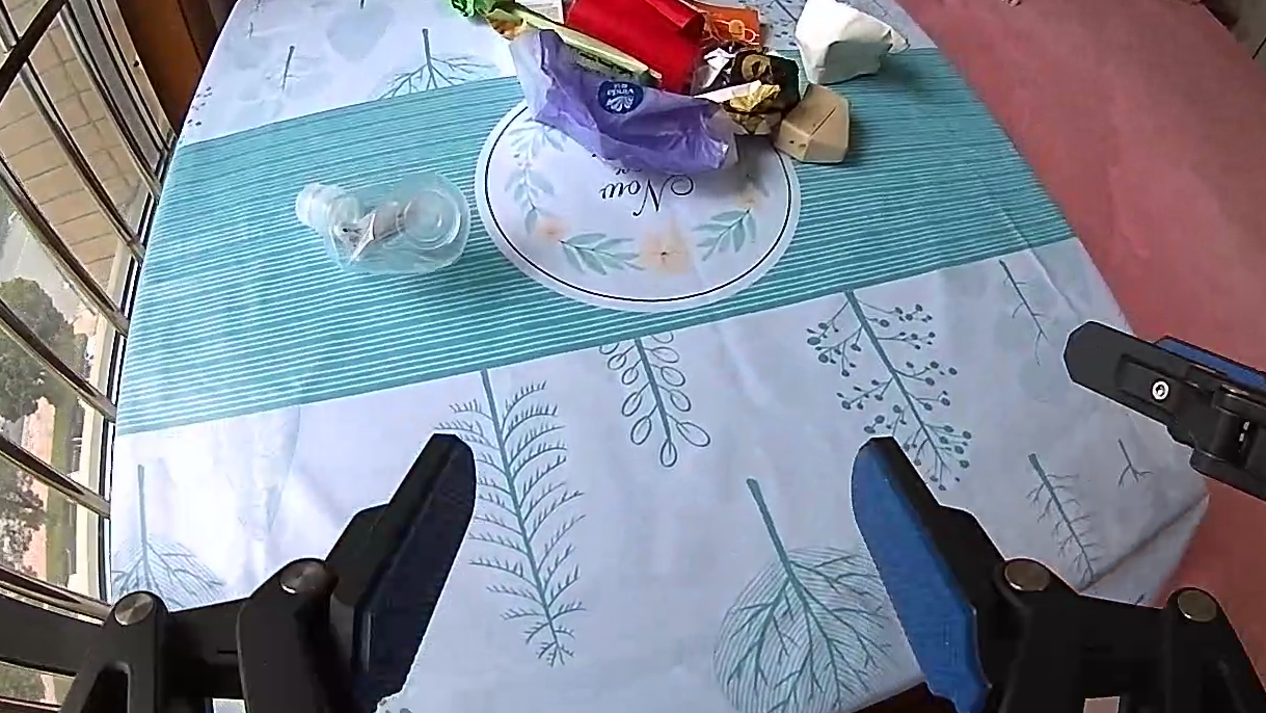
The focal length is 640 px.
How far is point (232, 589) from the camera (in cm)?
23.0
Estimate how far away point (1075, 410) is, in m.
0.333
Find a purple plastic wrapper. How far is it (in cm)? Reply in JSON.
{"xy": [637, 127], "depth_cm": 36.5}
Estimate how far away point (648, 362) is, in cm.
32.6
